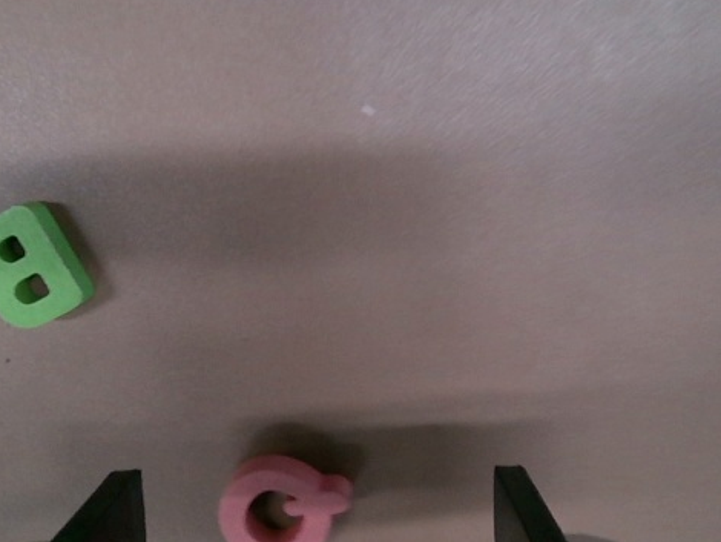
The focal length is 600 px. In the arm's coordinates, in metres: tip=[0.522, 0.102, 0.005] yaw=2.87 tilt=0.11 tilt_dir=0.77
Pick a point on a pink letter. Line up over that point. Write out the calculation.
Pink letter: pixel (270, 513)
Spot straight below the gripper: (323, 454)
Gap right in the image ≈ -0.016 m
Gap up in the image ≈ -0.020 m
Image right, in the arm's axes = (cos(yaw), sin(yaw)) = (cos(2.87), sin(2.87)) = (-0.963, 0.268)
Image up, in the arm's axes = (-sin(yaw), cos(yaw)) = (-0.268, -0.963)
Move = gap right × image right + gap up × image up = -0.016 × (-0.963, 0.268) + (-0.020) × (-0.268, -0.963) = (0.021, 0.015) m
Goal = tip + move = (0.522, 0.102) + (0.021, 0.015) = (0.543, 0.117) m
Distance to move = √(0.021² + 0.015²) = 0.026 m
Lined up already (within 0.02 m)? 0.026 ≥ 0.02, so no
